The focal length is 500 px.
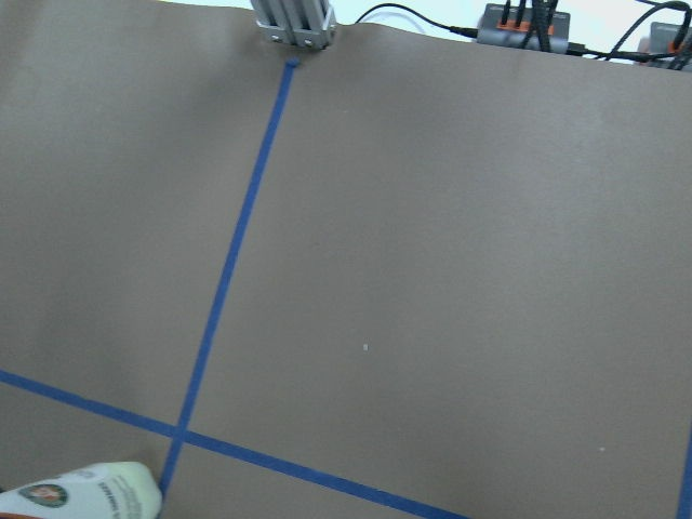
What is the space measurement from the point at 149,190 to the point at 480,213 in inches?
12.24

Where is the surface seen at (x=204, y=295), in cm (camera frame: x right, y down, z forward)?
(-12.8, 3.5, 45.2)

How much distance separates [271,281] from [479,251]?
183 mm

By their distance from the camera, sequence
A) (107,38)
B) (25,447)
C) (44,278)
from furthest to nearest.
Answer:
1. (107,38)
2. (44,278)
3. (25,447)

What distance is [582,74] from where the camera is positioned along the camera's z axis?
1.448 ft

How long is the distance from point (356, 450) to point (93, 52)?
478mm

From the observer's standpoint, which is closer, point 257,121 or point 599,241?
point 599,241

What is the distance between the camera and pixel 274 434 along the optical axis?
1.373 feet

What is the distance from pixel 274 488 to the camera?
41.0cm

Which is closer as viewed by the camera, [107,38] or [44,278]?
[44,278]

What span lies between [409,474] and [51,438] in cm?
31.9

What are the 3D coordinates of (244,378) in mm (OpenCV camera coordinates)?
(-88, 105, 432)

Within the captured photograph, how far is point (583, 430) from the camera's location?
38.5 cm

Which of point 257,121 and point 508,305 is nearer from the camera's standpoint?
point 508,305

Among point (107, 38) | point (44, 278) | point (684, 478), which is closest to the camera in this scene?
point (684, 478)

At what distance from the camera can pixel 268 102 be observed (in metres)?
0.481

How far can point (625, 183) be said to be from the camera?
417mm

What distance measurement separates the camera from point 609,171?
42.1 centimetres

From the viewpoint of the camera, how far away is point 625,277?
1.322 feet

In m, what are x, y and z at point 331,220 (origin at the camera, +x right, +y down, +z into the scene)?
(-0.013, -0.034, 0.449)

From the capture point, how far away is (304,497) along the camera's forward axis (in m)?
0.405

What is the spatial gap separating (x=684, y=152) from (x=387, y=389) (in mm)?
317

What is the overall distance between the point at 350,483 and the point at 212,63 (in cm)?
41.3
